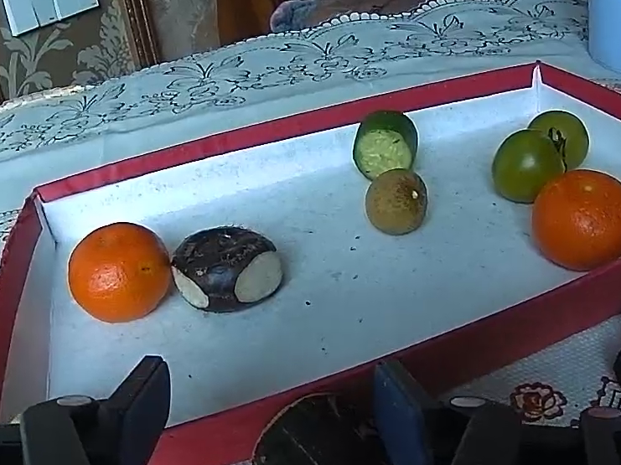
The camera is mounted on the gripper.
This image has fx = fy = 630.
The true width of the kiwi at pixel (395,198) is 2.7 cm.
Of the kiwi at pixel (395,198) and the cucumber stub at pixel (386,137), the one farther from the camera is the cucumber stub.
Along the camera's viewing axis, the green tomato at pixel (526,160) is 26.8 cm out.
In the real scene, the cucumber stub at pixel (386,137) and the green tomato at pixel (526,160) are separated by 7.3 cm, point to point.
